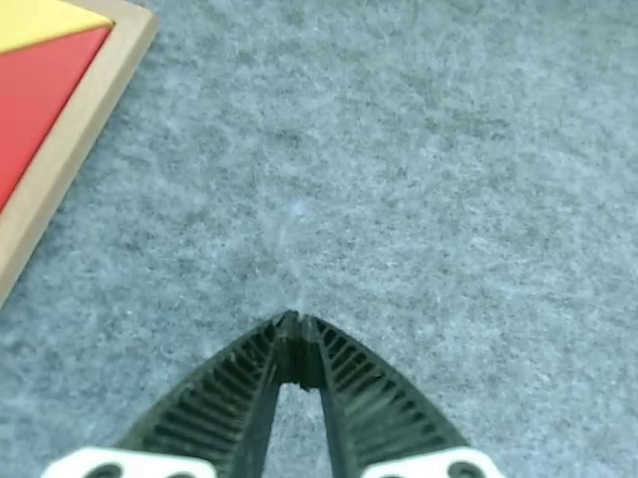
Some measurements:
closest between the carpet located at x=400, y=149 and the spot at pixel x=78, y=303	spot at pixel x=78, y=303
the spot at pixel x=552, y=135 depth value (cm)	18.2
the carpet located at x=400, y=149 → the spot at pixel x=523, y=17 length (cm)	9.0
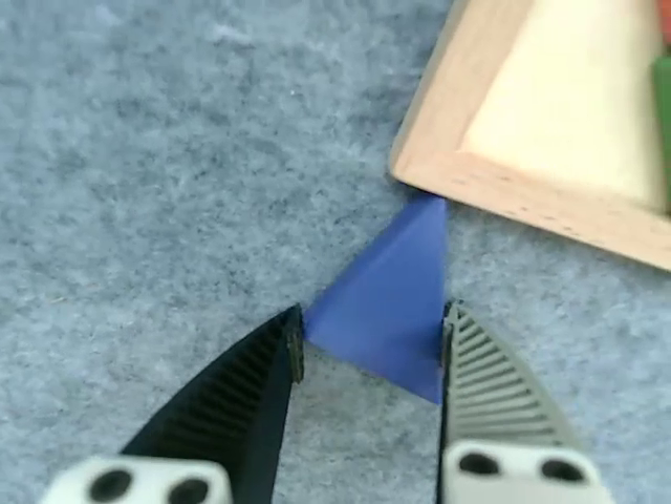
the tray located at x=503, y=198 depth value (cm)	9.2
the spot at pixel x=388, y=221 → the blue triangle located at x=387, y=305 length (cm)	2.0
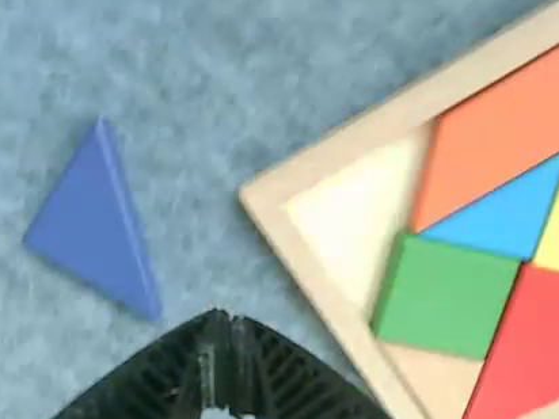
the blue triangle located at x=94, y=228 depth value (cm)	17.8
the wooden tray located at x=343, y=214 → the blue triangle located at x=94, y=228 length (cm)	7.4
